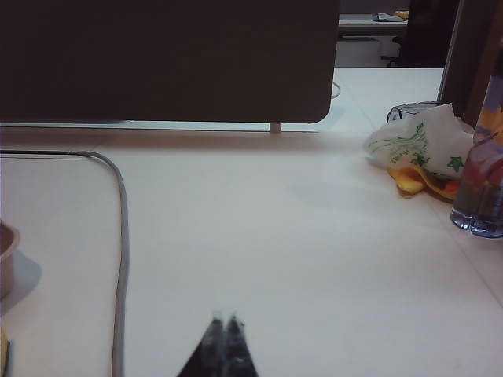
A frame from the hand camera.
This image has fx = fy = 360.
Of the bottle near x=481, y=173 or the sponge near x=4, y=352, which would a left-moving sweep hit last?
the sponge
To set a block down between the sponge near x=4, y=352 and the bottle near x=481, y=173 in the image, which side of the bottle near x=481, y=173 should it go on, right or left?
left
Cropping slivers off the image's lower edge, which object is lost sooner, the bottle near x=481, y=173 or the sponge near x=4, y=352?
the sponge
